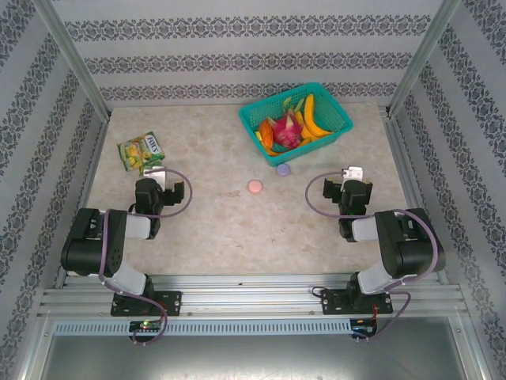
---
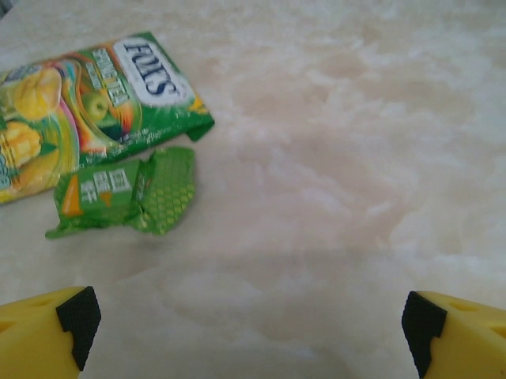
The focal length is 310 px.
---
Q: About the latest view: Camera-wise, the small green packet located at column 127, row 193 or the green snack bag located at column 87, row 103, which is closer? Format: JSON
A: {"value": "small green packet"}
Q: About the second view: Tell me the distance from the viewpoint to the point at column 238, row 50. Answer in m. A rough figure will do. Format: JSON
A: {"value_m": 0.27}
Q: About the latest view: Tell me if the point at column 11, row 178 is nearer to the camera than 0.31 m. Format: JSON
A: {"value": true}
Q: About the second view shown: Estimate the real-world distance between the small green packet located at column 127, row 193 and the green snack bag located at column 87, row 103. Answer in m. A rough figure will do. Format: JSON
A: {"value_m": 0.08}
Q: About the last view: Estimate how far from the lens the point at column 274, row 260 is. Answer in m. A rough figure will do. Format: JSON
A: {"value_m": 0.16}
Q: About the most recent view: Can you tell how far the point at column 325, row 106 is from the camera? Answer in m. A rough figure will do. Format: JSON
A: {"value_m": 0.22}
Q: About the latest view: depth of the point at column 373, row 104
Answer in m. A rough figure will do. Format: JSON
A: {"value_m": 0.22}
